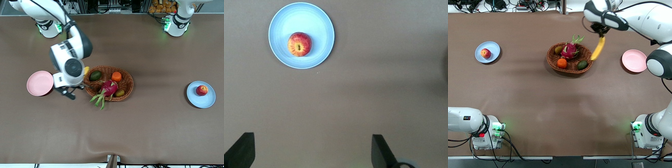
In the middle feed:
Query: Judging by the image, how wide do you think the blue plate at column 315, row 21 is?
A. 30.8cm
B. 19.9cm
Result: B.
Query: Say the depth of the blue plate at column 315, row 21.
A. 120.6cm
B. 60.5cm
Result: B.
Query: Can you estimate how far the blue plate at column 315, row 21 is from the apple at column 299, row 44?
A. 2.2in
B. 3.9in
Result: B.
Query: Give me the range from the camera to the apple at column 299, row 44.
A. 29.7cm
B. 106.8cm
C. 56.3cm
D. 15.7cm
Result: C.
